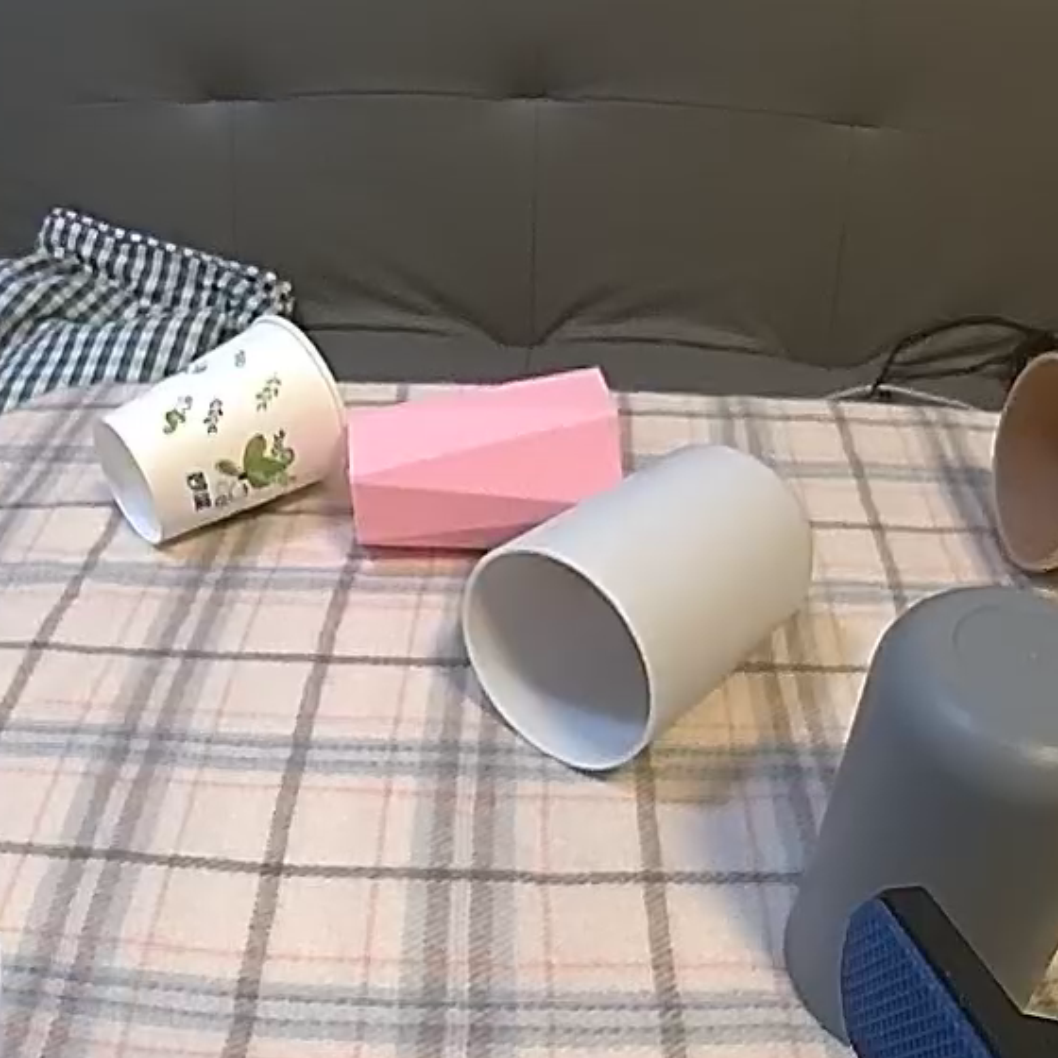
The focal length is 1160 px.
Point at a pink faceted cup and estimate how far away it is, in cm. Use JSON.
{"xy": [475, 465], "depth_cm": 40.4}
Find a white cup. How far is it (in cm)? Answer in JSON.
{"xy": [639, 599], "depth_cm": 30.7}
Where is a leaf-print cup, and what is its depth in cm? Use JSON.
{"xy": [223, 454], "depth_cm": 42.1}
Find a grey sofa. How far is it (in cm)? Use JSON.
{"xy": [533, 119], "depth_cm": 100.3}
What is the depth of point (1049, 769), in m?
0.202
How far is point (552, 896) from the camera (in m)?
0.301
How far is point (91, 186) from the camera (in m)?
1.084
